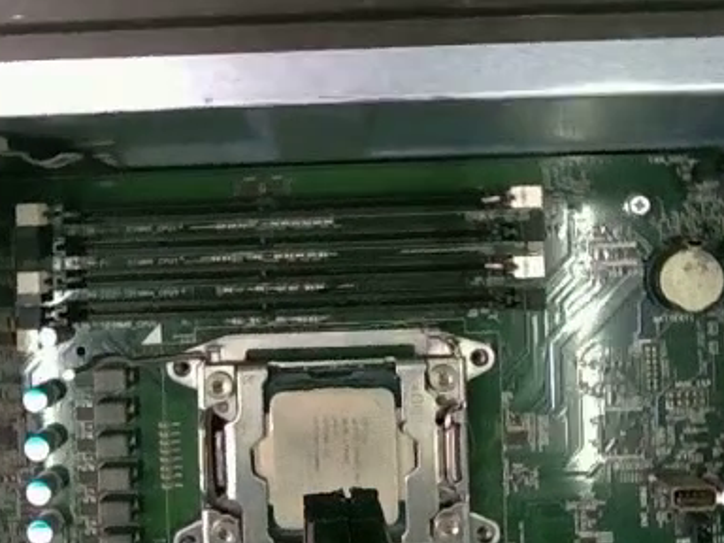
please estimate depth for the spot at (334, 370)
I'd say 236 millimetres.
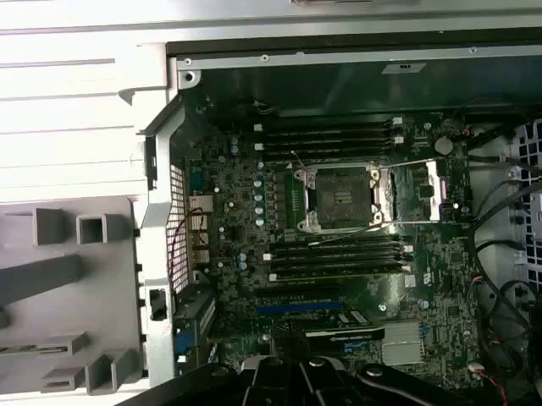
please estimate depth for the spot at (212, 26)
I'd say 390 millimetres.
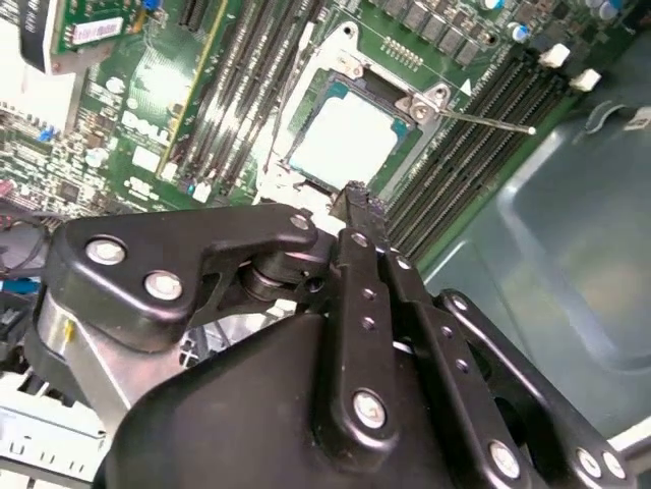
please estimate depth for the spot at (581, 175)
I'd say 187 millimetres.
